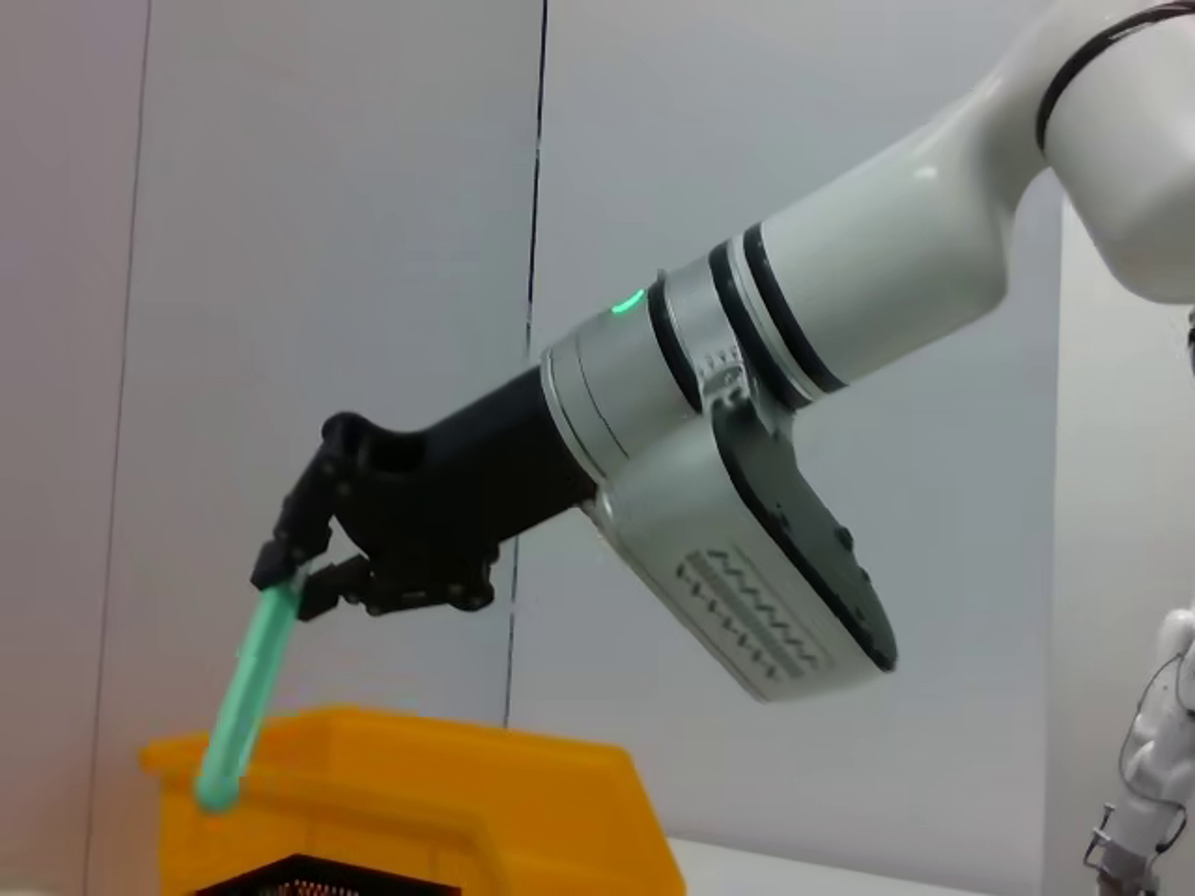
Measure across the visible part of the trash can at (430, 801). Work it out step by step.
True span ≈ 22.5 cm
Opposite edges: (159, 801), (648, 801)
Span in the image = 648 − 159 = 489 px
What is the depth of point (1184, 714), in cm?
166.1
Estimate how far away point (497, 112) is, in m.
0.897
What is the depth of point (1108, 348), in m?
2.363
